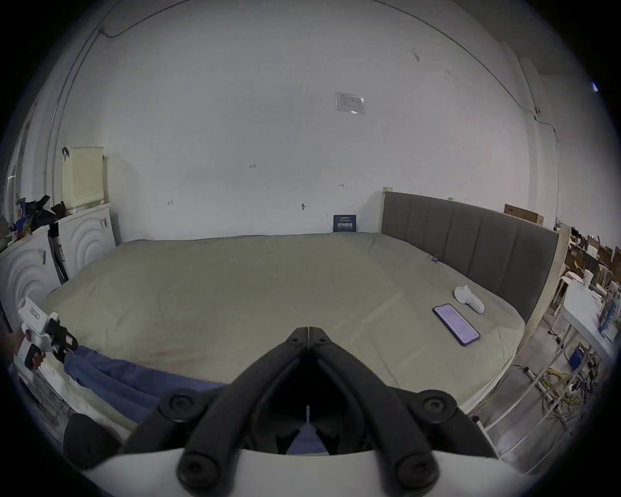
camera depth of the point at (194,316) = 406 mm.
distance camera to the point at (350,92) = 995 mm.
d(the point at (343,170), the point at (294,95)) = 643 mm.
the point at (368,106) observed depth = 1048 mm.
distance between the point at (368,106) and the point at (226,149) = 1059 mm.
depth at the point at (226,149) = 1016 mm.
